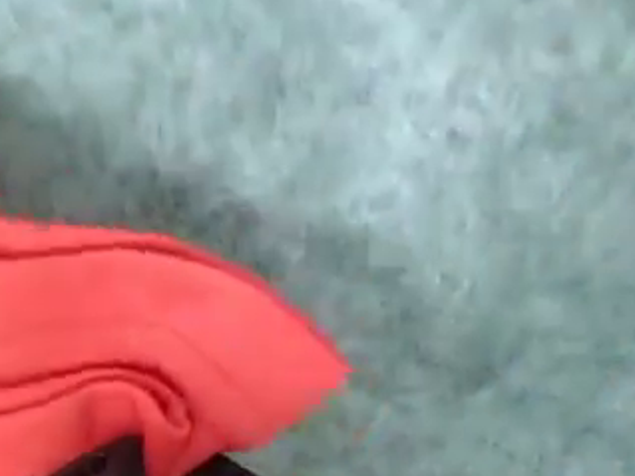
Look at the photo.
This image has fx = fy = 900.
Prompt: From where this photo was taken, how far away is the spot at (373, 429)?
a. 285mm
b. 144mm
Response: b.

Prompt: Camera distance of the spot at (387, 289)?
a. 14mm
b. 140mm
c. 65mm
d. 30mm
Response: b.

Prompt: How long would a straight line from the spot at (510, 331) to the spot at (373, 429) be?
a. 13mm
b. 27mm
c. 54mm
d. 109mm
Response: b.

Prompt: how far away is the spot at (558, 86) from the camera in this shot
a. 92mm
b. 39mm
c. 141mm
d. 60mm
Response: c.

